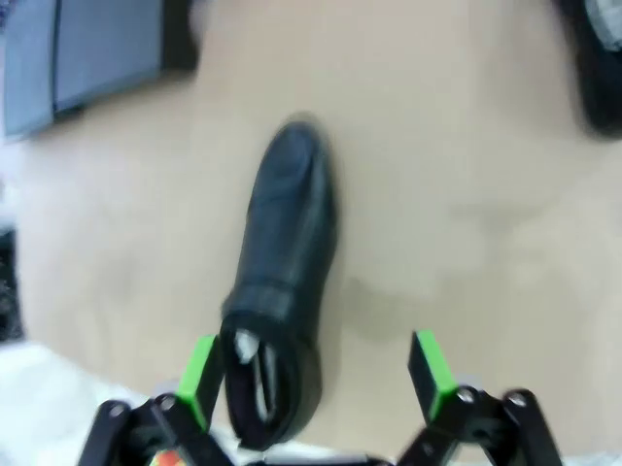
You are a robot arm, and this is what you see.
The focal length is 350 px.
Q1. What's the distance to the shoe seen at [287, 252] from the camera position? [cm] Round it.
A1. 26 centimeters

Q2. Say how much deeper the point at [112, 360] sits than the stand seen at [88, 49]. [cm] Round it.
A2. 10 centimeters

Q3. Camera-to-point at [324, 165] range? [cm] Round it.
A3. 28 centimeters

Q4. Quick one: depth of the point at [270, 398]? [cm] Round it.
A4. 26 centimeters

